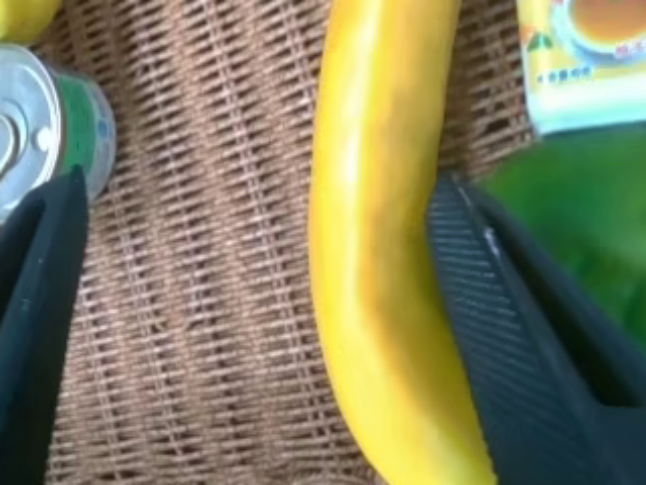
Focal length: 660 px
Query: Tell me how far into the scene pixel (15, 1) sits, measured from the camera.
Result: Pixel (15, 1) lies at roughly 8.3 inches from the camera.
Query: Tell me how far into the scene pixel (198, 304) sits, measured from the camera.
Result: Pixel (198, 304) lies at roughly 9.4 inches from the camera.
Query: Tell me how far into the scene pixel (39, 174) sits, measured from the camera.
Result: Pixel (39, 174) lies at roughly 8.5 inches from the camera.
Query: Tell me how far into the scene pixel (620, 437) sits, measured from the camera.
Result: Pixel (620, 437) lies at roughly 3.3 inches from the camera.
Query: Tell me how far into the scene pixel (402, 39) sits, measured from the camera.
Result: Pixel (402, 39) lies at roughly 7.1 inches from the camera.
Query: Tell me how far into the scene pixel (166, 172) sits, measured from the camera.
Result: Pixel (166, 172) lies at roughly 9.6 inches from the camera.
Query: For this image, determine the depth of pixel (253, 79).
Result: Pixel (253, 79) appears at a camera distance of 9.2 inches.
